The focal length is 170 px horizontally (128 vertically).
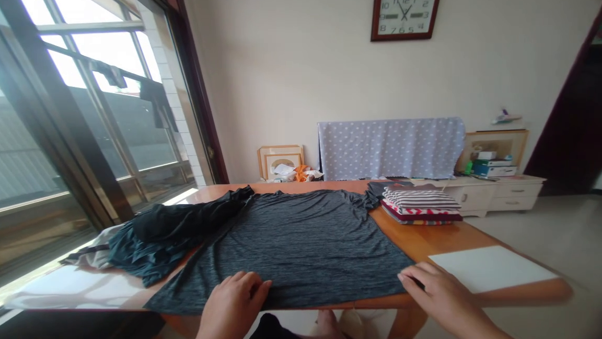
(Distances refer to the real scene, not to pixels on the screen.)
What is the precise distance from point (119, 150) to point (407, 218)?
3549 mm

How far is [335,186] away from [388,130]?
39.68 inches

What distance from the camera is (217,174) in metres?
1.636

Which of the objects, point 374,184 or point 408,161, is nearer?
point 374,184

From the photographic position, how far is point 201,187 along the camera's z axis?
1.759 metres

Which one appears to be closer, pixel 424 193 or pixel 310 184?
pixel 424 193

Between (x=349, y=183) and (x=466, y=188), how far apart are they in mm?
1489

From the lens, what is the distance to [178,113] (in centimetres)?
144.9

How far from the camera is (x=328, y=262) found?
41.1 centimetres

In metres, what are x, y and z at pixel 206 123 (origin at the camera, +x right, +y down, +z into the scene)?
(-0.810, -0.519, 1.441)

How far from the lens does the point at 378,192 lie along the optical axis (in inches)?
28.71

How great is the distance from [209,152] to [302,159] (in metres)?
0.887

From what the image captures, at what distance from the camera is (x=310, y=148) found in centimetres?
164.8

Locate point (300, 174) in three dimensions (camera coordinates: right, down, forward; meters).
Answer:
(0.000, 0.059, 1.585)

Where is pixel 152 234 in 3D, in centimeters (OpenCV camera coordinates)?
(-41.5, 24.3, 47.4)

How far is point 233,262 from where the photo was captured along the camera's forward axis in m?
0.436

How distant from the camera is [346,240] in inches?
19.34

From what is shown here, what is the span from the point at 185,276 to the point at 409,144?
1.847m

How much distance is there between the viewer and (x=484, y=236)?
49.6 centimetres

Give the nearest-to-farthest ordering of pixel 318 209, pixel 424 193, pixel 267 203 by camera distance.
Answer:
pixel 424 193
pixel 318 209
pixel 267 203

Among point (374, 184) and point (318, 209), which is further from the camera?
point (374, 184)

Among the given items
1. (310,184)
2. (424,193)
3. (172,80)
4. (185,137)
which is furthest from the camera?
(185,137)

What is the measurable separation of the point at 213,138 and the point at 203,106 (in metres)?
0.351
